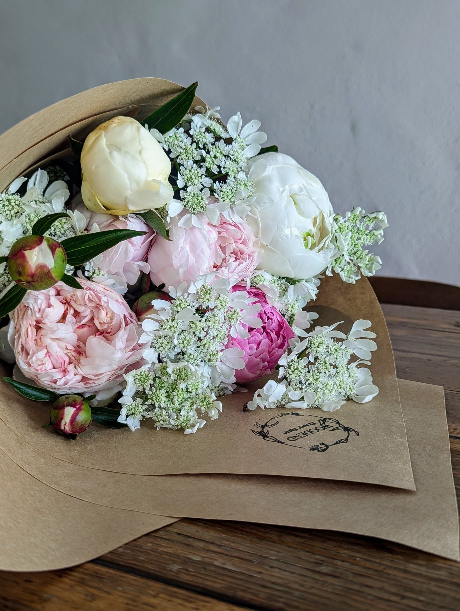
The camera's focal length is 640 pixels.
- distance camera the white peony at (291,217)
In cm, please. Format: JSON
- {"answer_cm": 49.0}
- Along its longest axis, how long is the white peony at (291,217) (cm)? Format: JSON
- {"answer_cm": 10.0}
